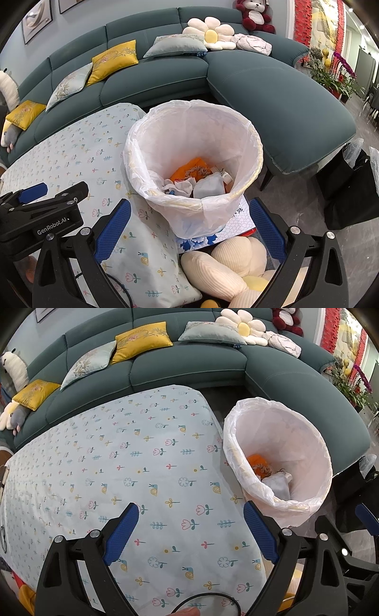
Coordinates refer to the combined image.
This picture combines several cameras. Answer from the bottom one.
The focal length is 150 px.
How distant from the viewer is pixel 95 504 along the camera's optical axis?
8.35 inches

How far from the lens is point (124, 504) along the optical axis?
0.695ft

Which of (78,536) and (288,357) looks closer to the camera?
(78,536)

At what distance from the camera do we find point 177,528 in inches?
7.50

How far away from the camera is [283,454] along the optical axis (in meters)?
0.357

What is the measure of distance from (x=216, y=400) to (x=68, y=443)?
979 millimetres

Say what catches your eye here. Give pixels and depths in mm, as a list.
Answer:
- floral tablecloth (118, 462): 255 mm
- grey-white pouch (277, 486): 309 mm
- orange wrapper (257, 462): 391 mm
- white plastic liner (306, 441): 273 mm

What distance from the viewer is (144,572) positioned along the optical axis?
0.156m

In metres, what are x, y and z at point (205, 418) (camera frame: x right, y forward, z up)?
(0.033, 0.297, 0.092)

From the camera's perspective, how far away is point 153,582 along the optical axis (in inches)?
5.78

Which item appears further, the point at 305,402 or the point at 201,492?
the point at 305,402

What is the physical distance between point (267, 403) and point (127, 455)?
1.039ft

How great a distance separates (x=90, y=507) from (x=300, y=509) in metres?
0.343

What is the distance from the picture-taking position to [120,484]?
9.09 inches

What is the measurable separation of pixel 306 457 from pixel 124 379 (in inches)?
34.31

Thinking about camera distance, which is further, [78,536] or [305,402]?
[305,402]

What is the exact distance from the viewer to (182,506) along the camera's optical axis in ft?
0.679

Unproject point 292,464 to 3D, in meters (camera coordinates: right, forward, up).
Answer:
(0.282, 0.331, -0.005)
